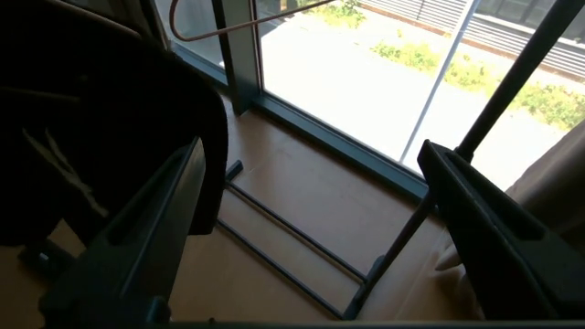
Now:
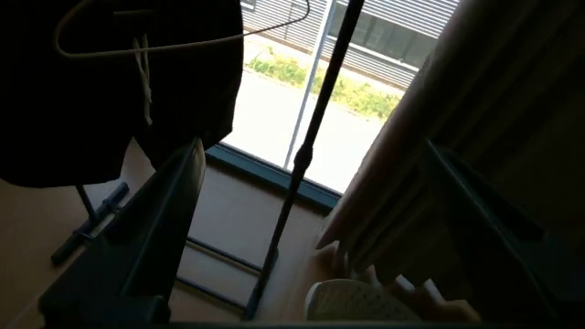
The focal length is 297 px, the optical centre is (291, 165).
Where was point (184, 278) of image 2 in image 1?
[284, 269]
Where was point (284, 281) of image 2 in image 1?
[390, 297]
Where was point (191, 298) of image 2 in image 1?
[289, 291]
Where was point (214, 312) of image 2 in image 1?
[310, 311]
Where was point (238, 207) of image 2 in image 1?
[345, 204]
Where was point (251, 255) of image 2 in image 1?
[355, 259]
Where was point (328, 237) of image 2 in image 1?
[452, 257]
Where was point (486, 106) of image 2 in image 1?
out of view
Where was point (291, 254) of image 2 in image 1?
[401, 267]
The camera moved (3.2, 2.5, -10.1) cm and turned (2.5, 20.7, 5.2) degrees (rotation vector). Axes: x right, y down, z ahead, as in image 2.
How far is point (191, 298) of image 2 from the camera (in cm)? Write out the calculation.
Same point in image 1: (289, 291)
Lens distortion: small
With the camera's turn undone = (289, 291) rotated by (-2.5, -20.7, -5.2) degrees = (189, 320)
Parallax in y = 320 - 298 = 22 px
Pixels from centre = 320 - 165 = 155 px
Depth = (focal length × move down - pixels from centre × move ahead) / parallax = (297 × 2.5 - 155 × (-10.1)) / 22 = (742.5 - (-1565.5)) / 22 = 2308 / 22 = 104.9 cm
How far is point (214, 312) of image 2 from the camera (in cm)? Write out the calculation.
Same point in image 1: (310, 311)
Lens distortion: small
With the camera's turn undone = (310, 311) rotated by (-2.5, -20.7, -5.2) degrees = (214, 336)
Parallax in y = 336 - 312 = 24 px
Pixels from centre = 336 - 165 = 171 px
Depth = (focal length × move down - pixels from centre × move ahead) / parallax = (297 × 2.5 - 171 × (-10.1)) / 24 = (742.5 - (-1727.1)) / 24 = 2469.6 / 24 = 102.9 cm
